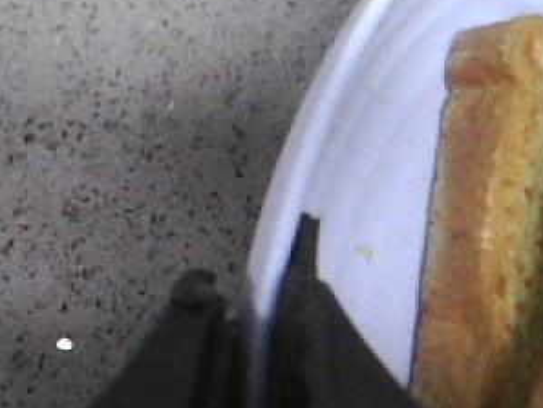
Q1. How far is the spot at (83,24) from where the picture was taken?
Options: 89.4 cm | 23.0 cm | 56.9 cm | 36.2 cm
A1. 23.0 cm

Q2. How far back from the lens is the spot at (30,335)?
Options: 21.5 cm | 32.9 cm
A2. 21.5 cm

Q3. Distance between the spot at (30,335) and the spot at (445,271) please
Options: 4.8 cm | 10.1 cm
A3. 10.1 cm

Q4. the depth at the spot at (361,24)?
Options: 66.9 cm | 12.6 cm | 21.9 cm | 38.3 cm
A4. 12.6 cm

Q5. What distance is the spot at (117,332) from the camera at?
Options: 46.7 cm | 4.8 cm | 10.2 cm | 21.8 cm
A5. 21.8 cm

Q6. I want to know how far the spot at (375,19) is from the camera.
Options: 12.7 cm | 8.7 cm
A6. 12.7 cm

Q7. From this vantage point, how far off is the spot at (445,271)?
Options: 17.5 cm | 69.0 cm | 27.6 cm | 43.6 cm
A7. 17.5 cm

Q8. Not the pixel distance, the real one: how far is the spot at (375,19) from the spot at (361,24) in centimeters?
A8. 0.3 cm

